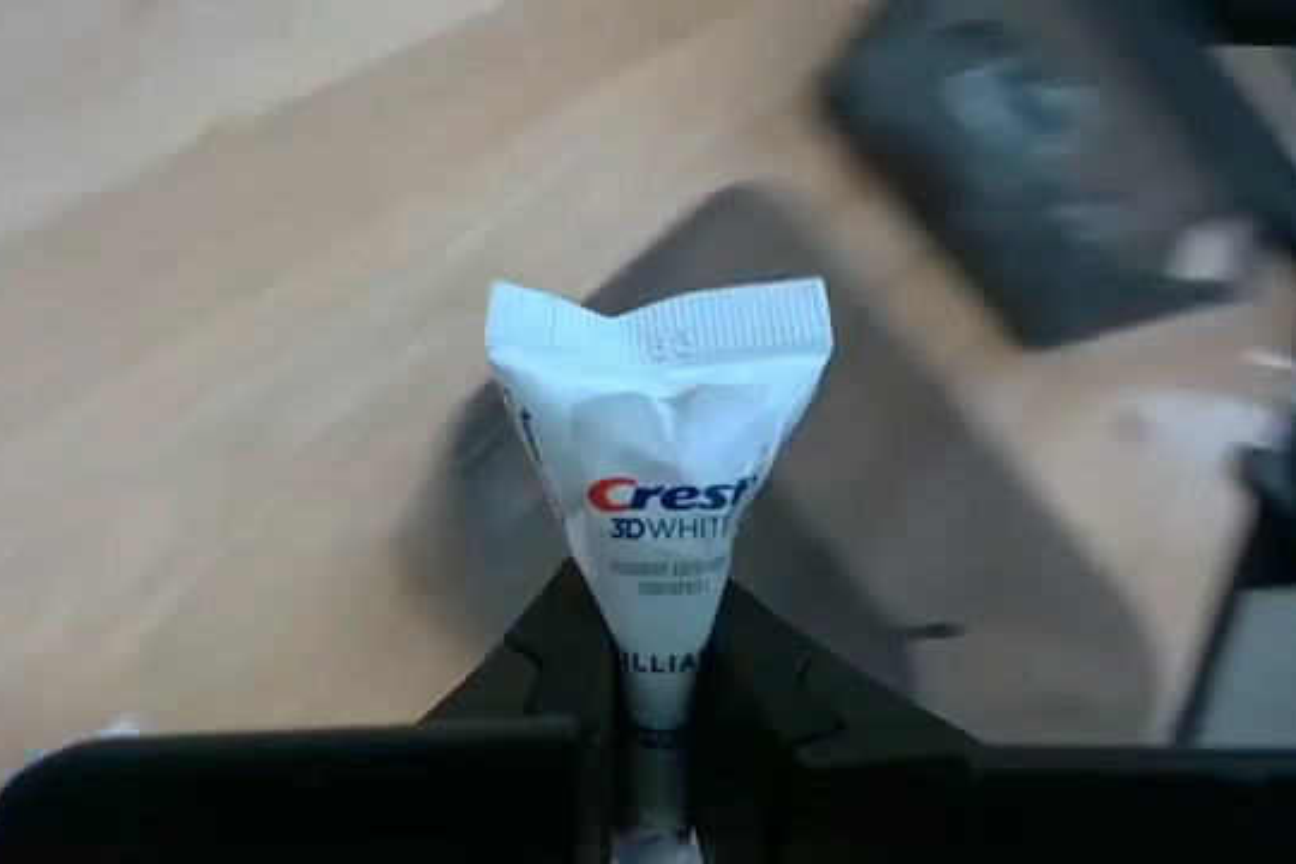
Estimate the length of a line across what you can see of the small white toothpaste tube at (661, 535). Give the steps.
Actual span ≈ 4.5 cm
Opposite edges: (658, 303), (664, 740)
Apparent span = √((664 - 658)² + (740 - 303)²) = 437 px
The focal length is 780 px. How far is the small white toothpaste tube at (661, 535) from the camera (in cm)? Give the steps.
Depth = focal length × actual span / apparent span = 780 × 4.5 / 437 = 8.0 cm
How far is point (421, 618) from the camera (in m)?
0.23
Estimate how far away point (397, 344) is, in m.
0.24
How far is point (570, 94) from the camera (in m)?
0.30
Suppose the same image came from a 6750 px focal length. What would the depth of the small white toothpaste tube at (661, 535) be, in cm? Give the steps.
Depth = focal length × actual span / apparent span = 6750 × 4.5 / 437 = 69.5 cm
